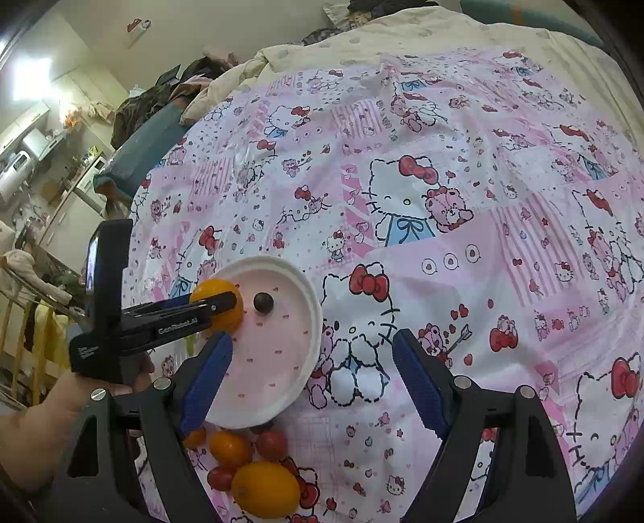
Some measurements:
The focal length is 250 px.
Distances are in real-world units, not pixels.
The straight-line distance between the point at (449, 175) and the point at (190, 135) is 581 millimeters.
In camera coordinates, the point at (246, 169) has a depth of 423 millimeters.
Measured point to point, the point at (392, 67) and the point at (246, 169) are 353 millimeters apart.
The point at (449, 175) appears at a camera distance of 243 millimeters.
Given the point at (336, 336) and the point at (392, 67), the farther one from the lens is the point at (392, 67).
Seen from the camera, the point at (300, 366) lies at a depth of 221 millimeters.
